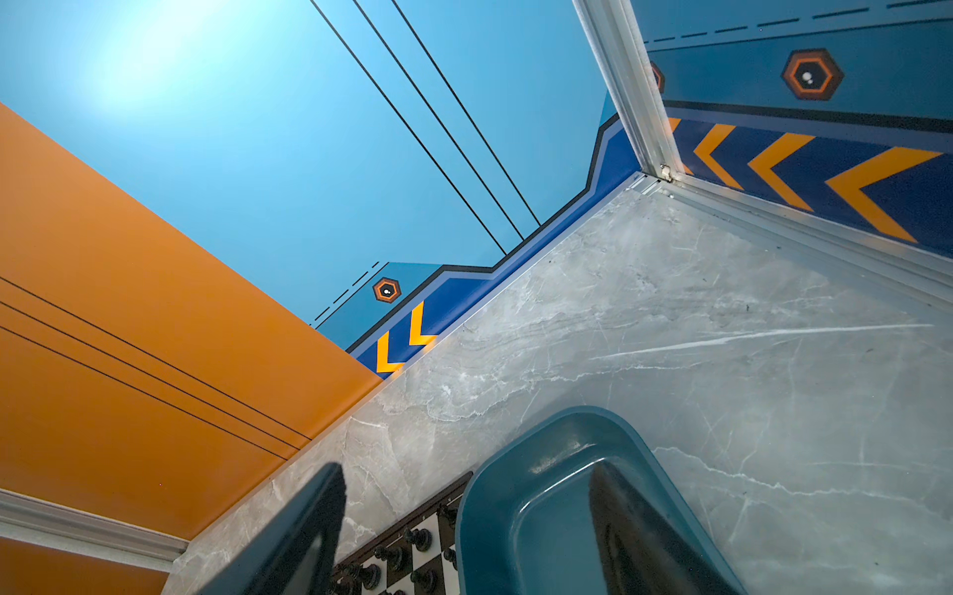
### You're trying to reach the dark blue tray at x=527, y=550. Move left or right?
right

### You're trying to reach the black chessman at x=418, y=538. Move left or right?
left

### You're trying to reach the hexagon badge at x=812, y=75. Move left or right?
right

### I'm the arm. In my wrist camera, how far is the black chessman at x=418, y=538 above or below where I'm pointing?
down 27.4 cm

### How far forward, along the gripper's axis, is the dark blue tray at x=527, y=550 from the tips of the jaws?
9.9 cm

### Say the depth of the hexagon badge at x=812, y=75.
27.6 cm

